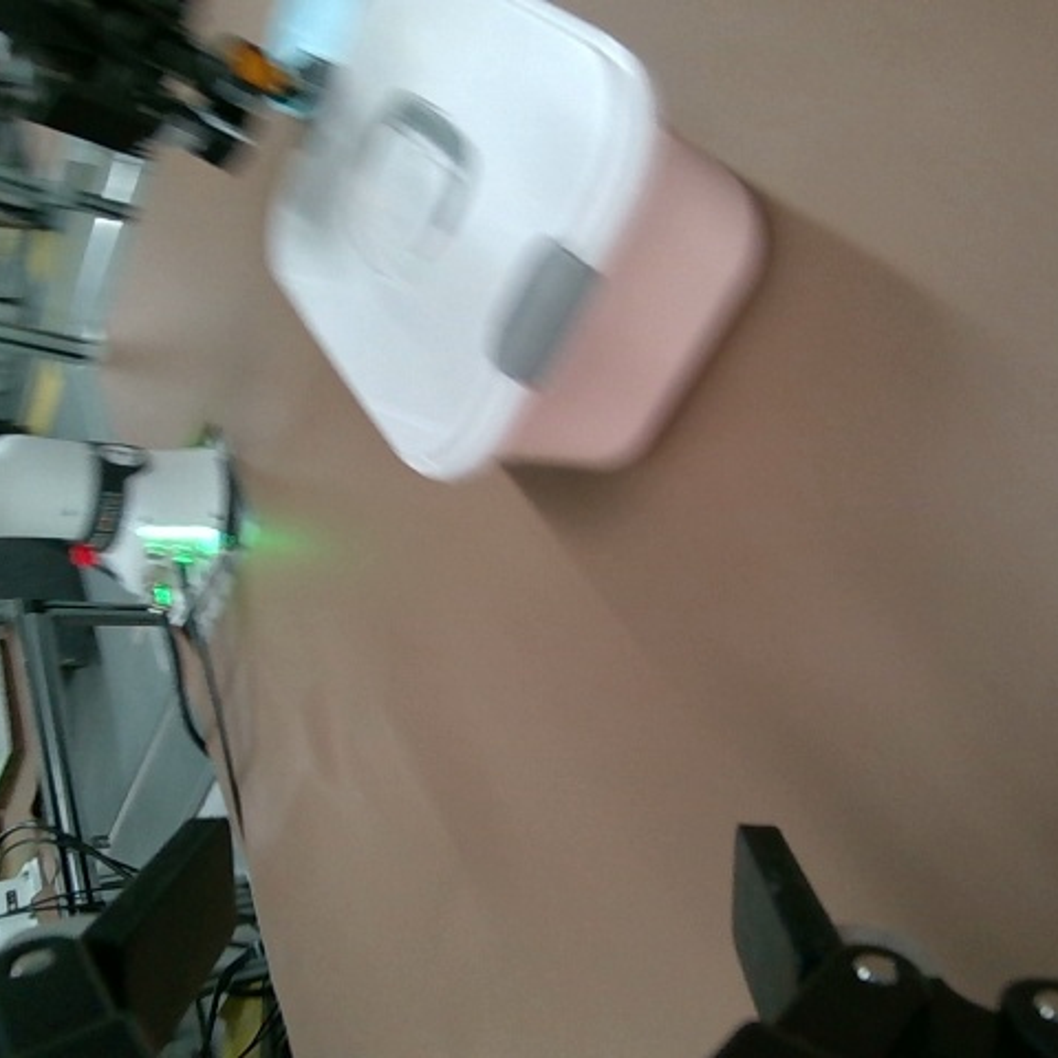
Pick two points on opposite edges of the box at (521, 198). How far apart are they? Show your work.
Physical span ≈ 23.7 cm
Edges: (379, 428), (619, 42)
Span in pixels = sqrt((619 - 379)^2 + (428 - 42)^2) = 455 px
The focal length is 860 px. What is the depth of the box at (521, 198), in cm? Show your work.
Depth = focal length * physical span / span in pixels = 860 * 23.7 / 455 = 44.8 cm
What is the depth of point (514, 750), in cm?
61.4
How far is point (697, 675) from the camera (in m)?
0.505
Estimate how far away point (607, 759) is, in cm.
54.9
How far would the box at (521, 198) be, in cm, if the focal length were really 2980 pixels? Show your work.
Depth = focal length * physical span / span in pixels = 2980 * 23.7 / 455 = 155.2 cm
